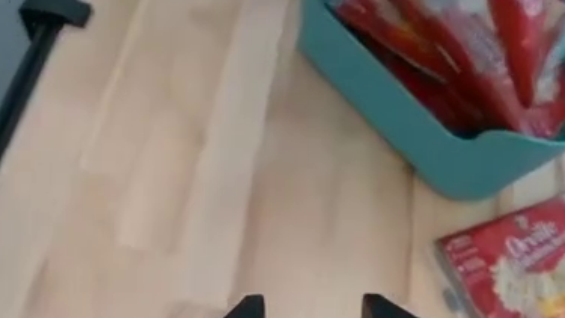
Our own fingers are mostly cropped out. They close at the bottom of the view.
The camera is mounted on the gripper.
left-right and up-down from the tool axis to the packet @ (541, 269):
Right: 20.6 cm and down: 11.1 cm.
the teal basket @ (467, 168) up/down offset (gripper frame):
Down: 2.9 cm.
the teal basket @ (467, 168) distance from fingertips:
29.9 cm.
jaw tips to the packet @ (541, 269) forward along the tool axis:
25.9 cm.
